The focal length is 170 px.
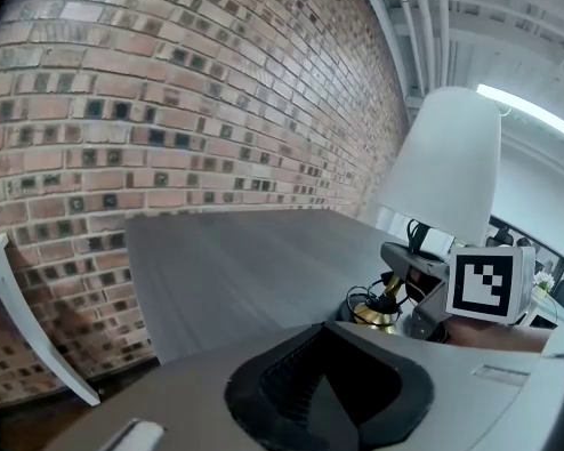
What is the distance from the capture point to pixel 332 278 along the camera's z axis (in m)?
0.392

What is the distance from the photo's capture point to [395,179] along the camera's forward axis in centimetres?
17.2

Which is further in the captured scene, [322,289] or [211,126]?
[211,126]

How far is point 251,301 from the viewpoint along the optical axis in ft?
0.918

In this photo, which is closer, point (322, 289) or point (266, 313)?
point (266, 313)

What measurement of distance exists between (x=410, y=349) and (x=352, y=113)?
52.39 inches

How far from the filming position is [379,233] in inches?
35.94

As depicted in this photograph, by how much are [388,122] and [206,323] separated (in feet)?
7.307

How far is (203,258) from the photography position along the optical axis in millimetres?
370

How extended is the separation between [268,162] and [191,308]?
0.647m

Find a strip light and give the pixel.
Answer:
(529, 110)

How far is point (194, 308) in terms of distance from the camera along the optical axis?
0.792ft

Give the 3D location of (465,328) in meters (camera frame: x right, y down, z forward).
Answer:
(0.168, 0.099, 0.090)

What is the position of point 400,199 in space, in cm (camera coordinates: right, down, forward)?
(13.0, -3.1, 16.2)

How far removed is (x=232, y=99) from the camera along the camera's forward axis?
521 mm

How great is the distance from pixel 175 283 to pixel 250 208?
528mm

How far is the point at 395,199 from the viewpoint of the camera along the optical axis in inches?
6.58
